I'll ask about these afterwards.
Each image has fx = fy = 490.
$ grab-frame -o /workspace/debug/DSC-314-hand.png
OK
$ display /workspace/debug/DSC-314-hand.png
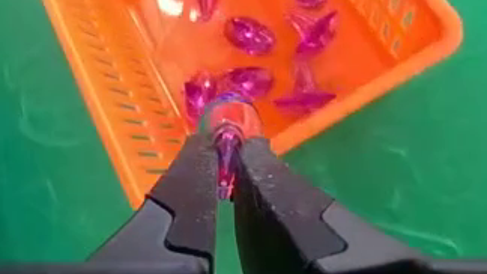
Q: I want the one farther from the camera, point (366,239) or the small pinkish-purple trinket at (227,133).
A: the small pinkish-purple trinket at (227,133)
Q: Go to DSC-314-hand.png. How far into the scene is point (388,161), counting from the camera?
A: roughly 19.6 cm
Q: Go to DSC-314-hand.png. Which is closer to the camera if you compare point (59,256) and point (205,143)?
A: point (205,143)
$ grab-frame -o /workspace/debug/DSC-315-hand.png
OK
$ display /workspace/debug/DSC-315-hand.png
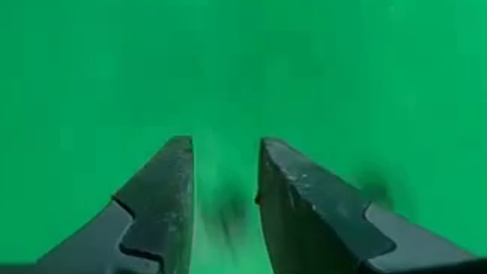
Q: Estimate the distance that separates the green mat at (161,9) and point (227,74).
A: roughly 4.4 cm
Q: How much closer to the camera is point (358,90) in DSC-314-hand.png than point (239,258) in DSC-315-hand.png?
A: 10.1 cm
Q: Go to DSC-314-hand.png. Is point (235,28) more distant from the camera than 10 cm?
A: yes
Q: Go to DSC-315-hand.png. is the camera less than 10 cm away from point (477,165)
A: no
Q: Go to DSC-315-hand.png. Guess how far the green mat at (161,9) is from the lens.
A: roughly 22.4 cm
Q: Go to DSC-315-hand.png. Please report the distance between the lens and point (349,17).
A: roughly 22.6 cm
